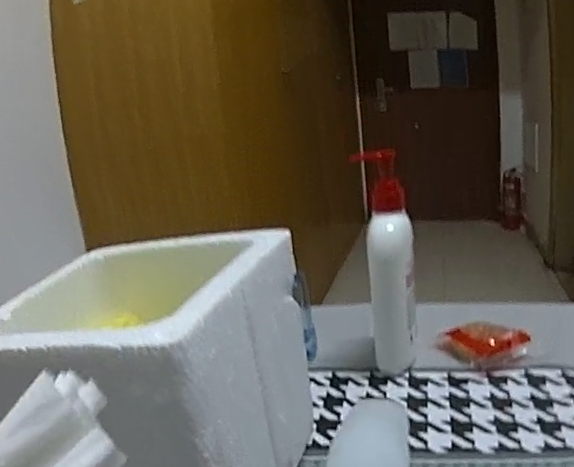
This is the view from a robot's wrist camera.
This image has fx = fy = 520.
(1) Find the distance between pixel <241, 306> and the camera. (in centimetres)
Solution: Maybe 26.6 cm.
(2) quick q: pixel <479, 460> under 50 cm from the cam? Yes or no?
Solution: Yes
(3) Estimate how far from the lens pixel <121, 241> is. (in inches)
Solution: 67.3 in, roughly.
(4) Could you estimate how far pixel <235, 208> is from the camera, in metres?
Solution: Around 1.584 m.
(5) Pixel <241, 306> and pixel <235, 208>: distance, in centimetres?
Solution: Roughly 133.0 cm.
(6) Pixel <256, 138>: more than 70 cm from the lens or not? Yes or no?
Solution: Yes
